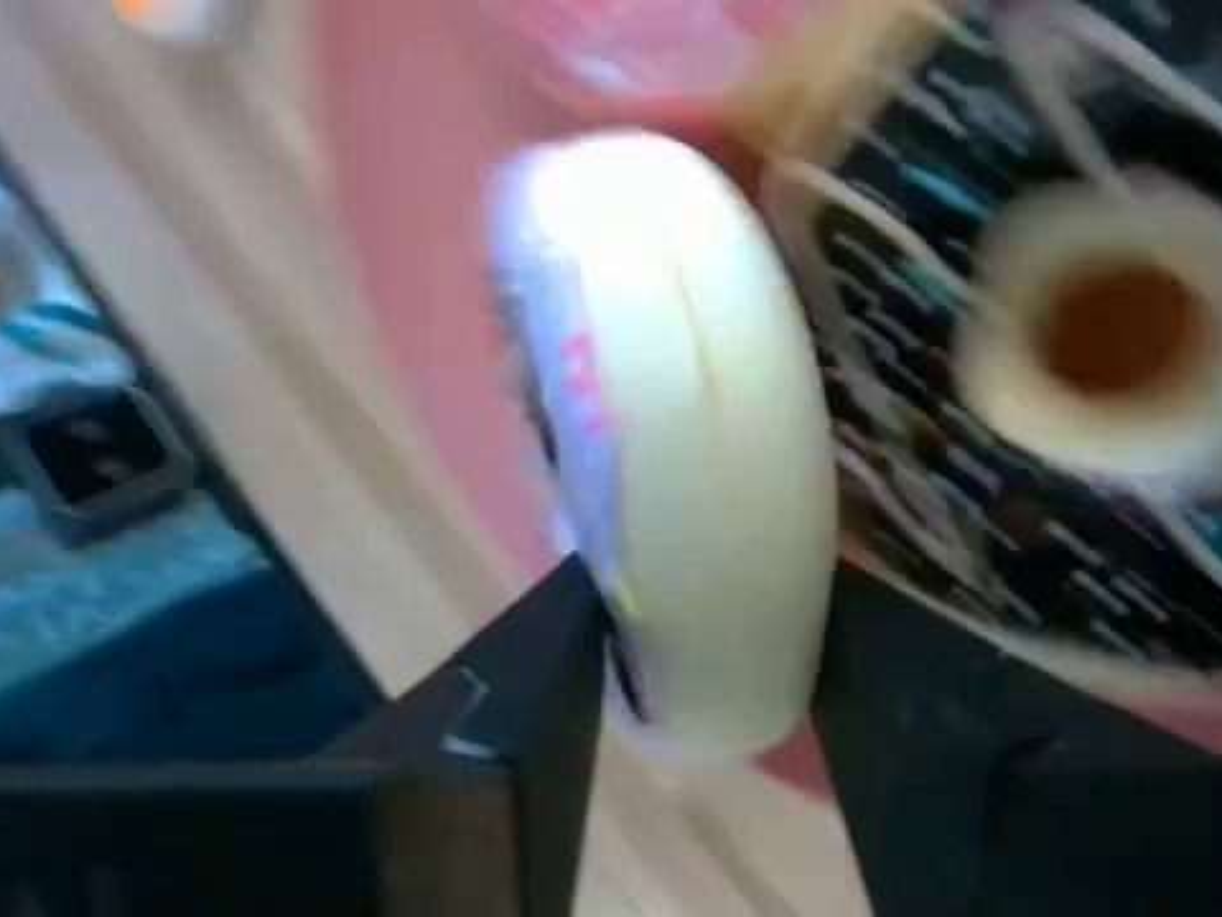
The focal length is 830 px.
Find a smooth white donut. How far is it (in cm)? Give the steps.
Location: (681, 548)
Endpoints: (553, 478), (820, 394)
Apparent size = √((820 − 553)² + (478 − 394)²) = 280 px
Real size ≈ 3.1 cm
Depth = focal length × real size / apparent size = 830 × 3.1 / 280 = 9.2 cm
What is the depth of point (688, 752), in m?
0.101
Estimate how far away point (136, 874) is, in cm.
3.4
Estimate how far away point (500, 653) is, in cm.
7.5
